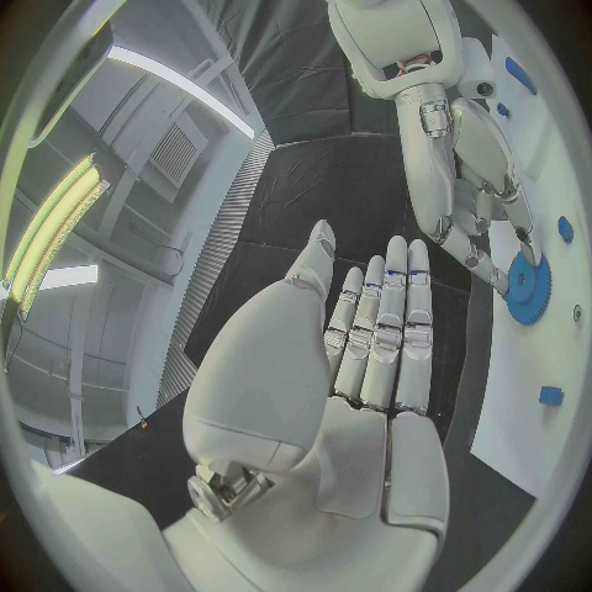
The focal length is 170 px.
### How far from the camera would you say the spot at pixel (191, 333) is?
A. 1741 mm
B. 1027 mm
B

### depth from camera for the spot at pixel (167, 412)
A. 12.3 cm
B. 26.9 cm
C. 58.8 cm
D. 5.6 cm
C

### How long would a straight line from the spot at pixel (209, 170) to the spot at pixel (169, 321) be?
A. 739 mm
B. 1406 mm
B

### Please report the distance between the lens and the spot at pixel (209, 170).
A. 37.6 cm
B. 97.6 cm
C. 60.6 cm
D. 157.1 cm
D

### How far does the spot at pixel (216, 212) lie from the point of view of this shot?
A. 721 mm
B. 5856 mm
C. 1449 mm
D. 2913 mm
C

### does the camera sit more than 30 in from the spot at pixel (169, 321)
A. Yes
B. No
A

